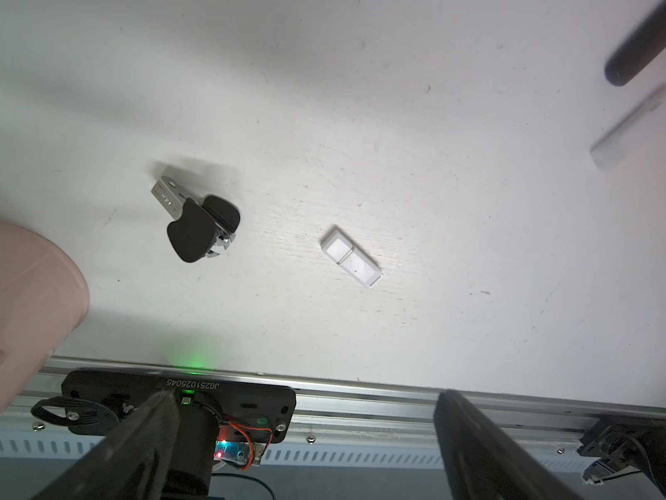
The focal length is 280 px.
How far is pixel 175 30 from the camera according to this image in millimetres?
137

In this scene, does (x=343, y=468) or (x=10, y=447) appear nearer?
(x=10, y=447)

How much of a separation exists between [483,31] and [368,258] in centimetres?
14.6

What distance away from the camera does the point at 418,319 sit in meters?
0.26

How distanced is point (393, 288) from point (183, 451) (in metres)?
0.22

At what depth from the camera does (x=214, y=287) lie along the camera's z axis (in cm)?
20.8

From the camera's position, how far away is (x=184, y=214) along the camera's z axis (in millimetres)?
151

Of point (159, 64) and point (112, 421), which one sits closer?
point (159, 64)

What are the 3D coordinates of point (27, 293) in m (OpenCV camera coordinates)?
(-0.171, 0.023, 0.142)

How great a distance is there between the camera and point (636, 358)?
1.137 ft

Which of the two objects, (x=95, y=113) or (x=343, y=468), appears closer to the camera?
(x=95, y=113)

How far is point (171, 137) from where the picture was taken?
15.8cm

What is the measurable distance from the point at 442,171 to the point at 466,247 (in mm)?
67

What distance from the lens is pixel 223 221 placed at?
0.18 m

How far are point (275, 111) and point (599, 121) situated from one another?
0.720 feet

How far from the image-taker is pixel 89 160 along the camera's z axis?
0.506 feet

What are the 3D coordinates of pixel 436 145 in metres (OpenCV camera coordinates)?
(0.068, -0.065, 0.192)

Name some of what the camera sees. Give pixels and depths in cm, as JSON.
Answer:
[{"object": "swivel drive", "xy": [359, 266], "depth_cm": 21.3}, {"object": "bench", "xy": [431, 217], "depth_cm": 21.6}]
